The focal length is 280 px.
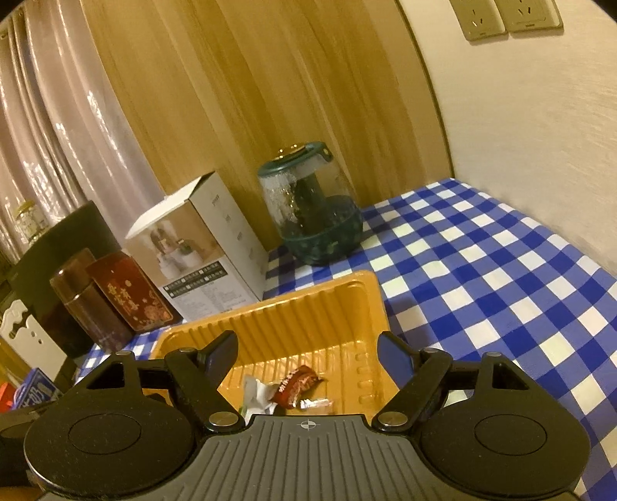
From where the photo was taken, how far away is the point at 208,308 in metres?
0.417

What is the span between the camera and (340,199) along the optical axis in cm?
38.2

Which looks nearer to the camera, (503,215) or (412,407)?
(412,407)

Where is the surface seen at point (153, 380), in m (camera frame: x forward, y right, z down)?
(0.081, -0.051, 0.038)

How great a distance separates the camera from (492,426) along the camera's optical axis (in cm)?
4.7

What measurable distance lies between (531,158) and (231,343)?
39.5cm

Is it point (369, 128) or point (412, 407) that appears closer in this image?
point (412, 407)

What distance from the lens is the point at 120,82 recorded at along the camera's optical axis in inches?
13.30

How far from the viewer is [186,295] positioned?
0.403m

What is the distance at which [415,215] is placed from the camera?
0.442 meters

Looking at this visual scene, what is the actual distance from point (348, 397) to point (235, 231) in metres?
0.289

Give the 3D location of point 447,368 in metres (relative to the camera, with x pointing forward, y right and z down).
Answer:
(0.078, 0.043, 0.032)

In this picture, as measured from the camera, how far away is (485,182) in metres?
0.407

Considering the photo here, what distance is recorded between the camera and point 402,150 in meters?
0.470

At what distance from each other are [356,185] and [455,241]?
0.214 metres

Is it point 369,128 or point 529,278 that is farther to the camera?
point 369,128

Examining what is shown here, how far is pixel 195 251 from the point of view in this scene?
362 mm

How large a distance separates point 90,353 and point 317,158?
62.5 cm

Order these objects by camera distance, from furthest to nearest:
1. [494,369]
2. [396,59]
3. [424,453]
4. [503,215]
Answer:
[396,59] → [503,215] → [494,369] → [424,453]

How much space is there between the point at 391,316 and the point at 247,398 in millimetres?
173

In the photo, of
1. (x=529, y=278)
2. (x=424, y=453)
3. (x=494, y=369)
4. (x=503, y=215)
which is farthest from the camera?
(x=503, y=215)

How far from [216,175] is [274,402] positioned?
1.121ft

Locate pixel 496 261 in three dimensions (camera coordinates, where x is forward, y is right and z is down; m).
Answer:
(0.289, 0.223, -0.006)
